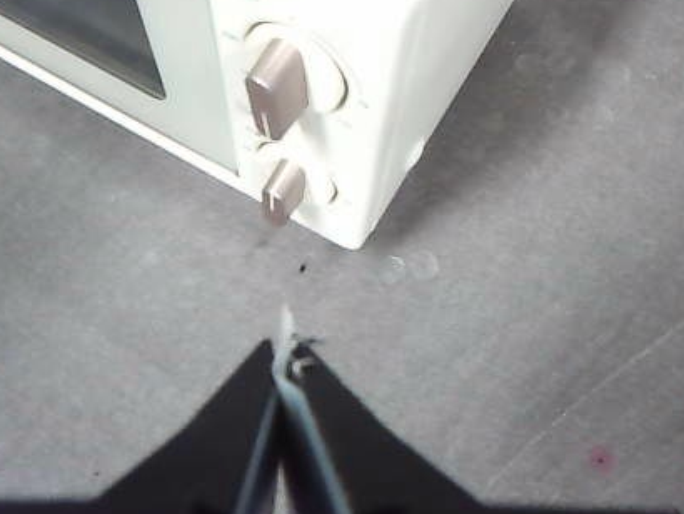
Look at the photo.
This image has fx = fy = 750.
1. What's the camera's distance to the spot at pixel 412,371? A rough figure will do.
about 356 millimeters
2. Work out how far the spot at pixel 276,344 is from the camera's viewpoint. A rough figure will do.
about 133 millimeters
3. Can you estimate how far the spot at pixel 594,197 is from the spot at pixel 52,69? A rough figure will do.
about 277 millimeters
